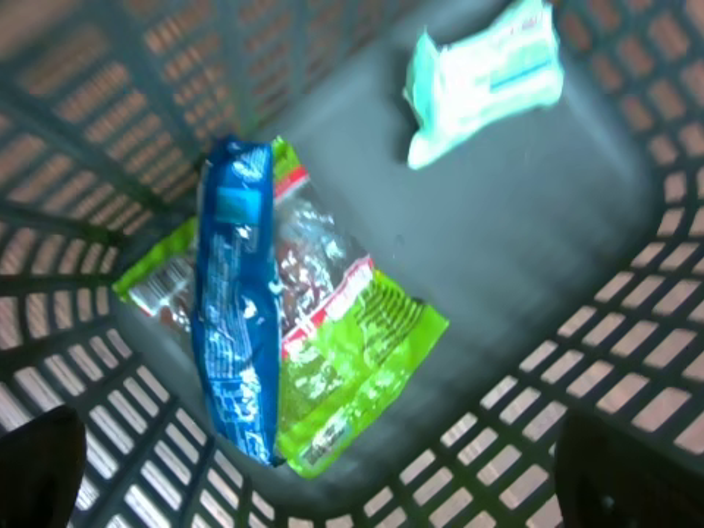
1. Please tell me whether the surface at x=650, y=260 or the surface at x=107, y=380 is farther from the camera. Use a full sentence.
From the camera's viewpoint, the farther of the surface at x=650, y=260 and the surface at x=107, y=380 is the surface at x=650, y=260.
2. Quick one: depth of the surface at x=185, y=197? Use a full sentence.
The range from the camera to the surface at x=185, y=197 is 11.5 inches.
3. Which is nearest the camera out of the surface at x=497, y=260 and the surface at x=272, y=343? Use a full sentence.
Between the surface at x=497, y=260 and the surface at x=272, y=343, the lens is nearest to the surface at x=272, y=343.
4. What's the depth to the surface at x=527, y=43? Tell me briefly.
The scene depth at the surface at x=527, y=43 is 12.2 inches.
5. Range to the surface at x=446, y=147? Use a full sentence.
The distance between the lens and the surface at x=446, y=147 is 12.4 inches.
